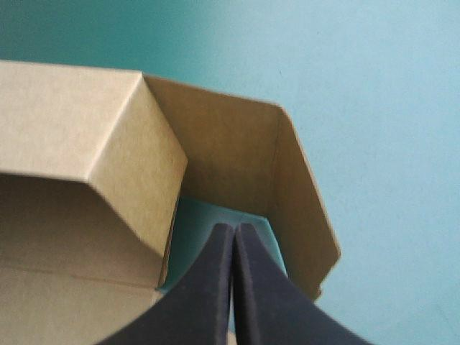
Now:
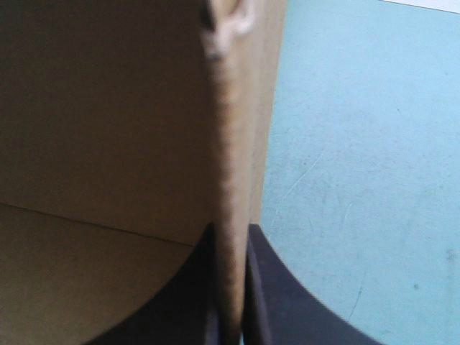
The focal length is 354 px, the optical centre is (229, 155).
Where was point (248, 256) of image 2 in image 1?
on the gripper
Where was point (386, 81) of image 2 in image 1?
[271, 54]
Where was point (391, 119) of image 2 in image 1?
[273, 87]
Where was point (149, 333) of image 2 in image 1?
on the gripper
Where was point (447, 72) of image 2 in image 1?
[317, 38]
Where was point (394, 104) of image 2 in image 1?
[276, 73]
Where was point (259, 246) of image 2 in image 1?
on the gripper
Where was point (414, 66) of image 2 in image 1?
[293, 36]
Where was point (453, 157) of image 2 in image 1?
[312, 109]
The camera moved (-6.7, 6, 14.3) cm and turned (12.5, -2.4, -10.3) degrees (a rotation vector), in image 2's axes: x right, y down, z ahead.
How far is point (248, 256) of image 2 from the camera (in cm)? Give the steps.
In image 1: it moves with the camera, so can't triangulate
Depth by eye: about 9.5 cm
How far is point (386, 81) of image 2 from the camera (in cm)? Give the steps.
In image 1: (271, 54)
Lens distortion: small
With the camera's turn undone = (271, 54) rotated by (-12.5, 2.4, 10.3) degrees = (295, 143)
Disparity in x = 295 - 386 = -91 px
Pixels from centre = 295 - 229 = 66 px
Depth = (focal length * move right - pixels from centre * move ahead) / disparity = (354 * (-6.7) - 66 * 14.3) / (-91) = (-2371.8 - 943.8) / (-91) = -3315.6 / (-91) = 36.4 cm
